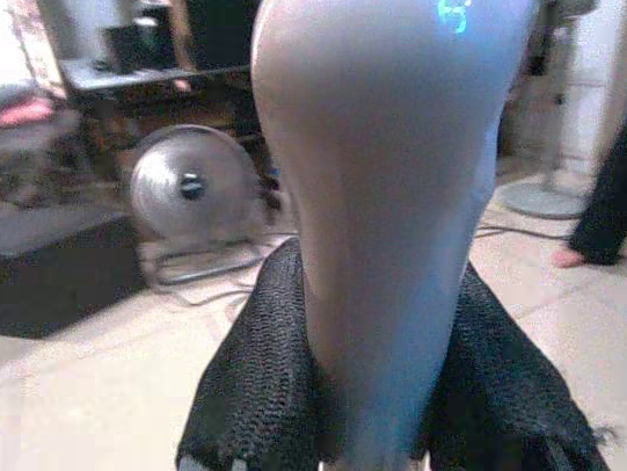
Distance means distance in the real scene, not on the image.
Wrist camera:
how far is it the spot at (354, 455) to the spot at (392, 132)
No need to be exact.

5 centimeters

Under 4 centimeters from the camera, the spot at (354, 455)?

no

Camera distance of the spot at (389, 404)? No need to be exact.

6 centimeters

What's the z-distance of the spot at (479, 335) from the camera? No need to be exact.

6 centimeters

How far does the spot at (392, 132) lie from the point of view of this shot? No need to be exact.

6 centimeters

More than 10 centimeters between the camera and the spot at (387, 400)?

no

